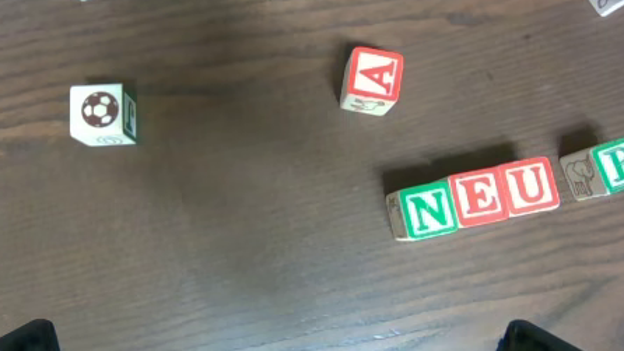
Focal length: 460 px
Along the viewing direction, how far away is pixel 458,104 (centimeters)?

Approximately 30.4 centimetres.

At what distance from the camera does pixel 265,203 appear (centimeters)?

About 28.1 centimetres.

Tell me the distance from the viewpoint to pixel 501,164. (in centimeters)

Pixel 501,164 sits about 29.8 centimetres away.

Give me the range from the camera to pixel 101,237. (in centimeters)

About 26.8 centimetres.

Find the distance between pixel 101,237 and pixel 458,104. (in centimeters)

About 24.1 centimetres apart.

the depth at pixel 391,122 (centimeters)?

About 29.7 centimetres from the camera.

